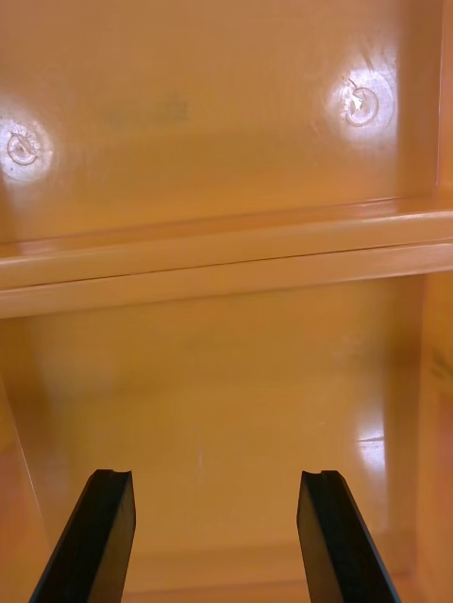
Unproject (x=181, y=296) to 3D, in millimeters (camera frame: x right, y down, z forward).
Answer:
(-18, -2, 186)

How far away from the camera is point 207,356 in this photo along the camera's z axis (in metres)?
0.263

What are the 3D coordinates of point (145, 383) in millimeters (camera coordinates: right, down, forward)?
(-52, 60, 268)

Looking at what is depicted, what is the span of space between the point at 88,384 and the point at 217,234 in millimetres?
159

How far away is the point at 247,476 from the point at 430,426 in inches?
5.48

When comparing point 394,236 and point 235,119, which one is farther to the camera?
point 235,119

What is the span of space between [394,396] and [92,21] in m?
0.311

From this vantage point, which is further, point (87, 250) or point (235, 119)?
point (235, 119)

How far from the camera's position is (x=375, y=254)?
0.180m

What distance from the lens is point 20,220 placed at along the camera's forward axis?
0.787ft

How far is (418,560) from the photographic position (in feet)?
0.989

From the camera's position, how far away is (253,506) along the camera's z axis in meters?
0.295

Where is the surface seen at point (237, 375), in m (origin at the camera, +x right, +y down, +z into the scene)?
(0.013, 0.053, 0.266)

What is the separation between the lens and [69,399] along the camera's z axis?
27.2 centimetres

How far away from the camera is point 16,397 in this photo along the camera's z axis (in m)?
0.271

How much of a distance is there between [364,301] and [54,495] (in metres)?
0.280

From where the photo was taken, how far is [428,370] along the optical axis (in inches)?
10.09

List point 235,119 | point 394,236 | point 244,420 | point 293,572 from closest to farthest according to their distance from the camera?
point 394,236
point 235,119
point 244,420
point 293,572

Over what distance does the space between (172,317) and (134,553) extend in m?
0.211

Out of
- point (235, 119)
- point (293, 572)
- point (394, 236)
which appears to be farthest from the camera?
point (293, 572)

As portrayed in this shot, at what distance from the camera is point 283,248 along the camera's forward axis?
18.0 cm

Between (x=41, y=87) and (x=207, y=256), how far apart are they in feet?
0.495
